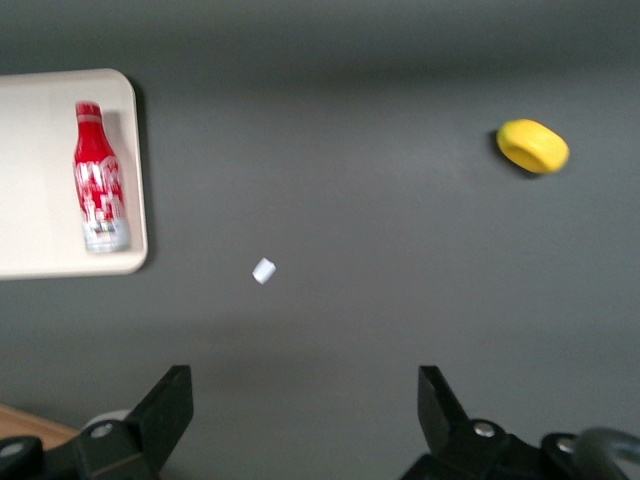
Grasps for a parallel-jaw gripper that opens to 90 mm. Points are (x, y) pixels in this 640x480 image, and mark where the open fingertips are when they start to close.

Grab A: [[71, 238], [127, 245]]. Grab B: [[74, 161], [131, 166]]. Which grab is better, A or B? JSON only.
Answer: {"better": "B", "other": "slips"}

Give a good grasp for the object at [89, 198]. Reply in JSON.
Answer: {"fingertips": [[69, 161], [132, 154]]}

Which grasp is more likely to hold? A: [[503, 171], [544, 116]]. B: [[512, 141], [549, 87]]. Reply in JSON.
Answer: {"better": "A", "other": "finger_hits_object"}

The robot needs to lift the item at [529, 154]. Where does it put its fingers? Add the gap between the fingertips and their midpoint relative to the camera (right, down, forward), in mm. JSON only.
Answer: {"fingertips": [[511, 174], [547, 120]], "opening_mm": 79, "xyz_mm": [257, -117, 480]}

